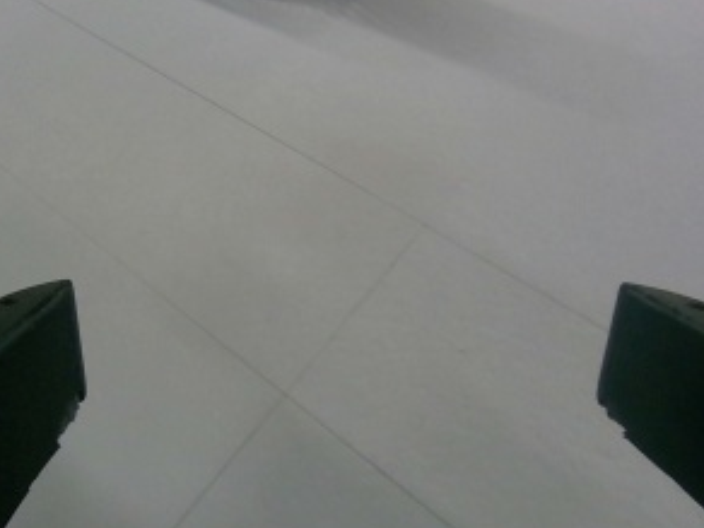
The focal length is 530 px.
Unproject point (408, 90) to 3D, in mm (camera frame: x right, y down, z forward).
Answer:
(27, -86, 266)

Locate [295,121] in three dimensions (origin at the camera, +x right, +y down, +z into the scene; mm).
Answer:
(-28, -69, 254)

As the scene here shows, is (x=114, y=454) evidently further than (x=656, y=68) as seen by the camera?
No

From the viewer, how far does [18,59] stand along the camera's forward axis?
0.900ft

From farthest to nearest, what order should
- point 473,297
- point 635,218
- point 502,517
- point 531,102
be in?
point 531,102, point 635,218, point 473,297, point 502,517

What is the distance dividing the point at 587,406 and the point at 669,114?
15.1 cm

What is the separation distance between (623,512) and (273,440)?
0.377 feet

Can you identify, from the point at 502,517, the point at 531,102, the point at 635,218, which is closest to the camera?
the point at 502,517

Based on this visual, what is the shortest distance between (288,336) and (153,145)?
0.120 metres

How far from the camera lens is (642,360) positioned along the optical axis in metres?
0.088

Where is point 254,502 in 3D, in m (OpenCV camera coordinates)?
(-0.033, 0.080, 0.171)

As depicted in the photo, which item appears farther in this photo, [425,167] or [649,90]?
[649,90]

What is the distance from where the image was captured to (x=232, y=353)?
196mm

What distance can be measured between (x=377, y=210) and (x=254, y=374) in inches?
3.46

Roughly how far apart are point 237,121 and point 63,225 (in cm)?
9.5

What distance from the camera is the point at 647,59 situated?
10.94 inches

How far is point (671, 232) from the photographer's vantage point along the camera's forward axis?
22.8 cm

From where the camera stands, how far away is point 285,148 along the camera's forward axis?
9.68 inches

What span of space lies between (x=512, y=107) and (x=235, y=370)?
179mm

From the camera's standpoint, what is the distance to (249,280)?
0.693 ft

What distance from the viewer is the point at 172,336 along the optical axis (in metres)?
0.199

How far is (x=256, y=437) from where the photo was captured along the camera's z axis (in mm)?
182

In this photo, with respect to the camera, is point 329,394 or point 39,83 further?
point 39,83
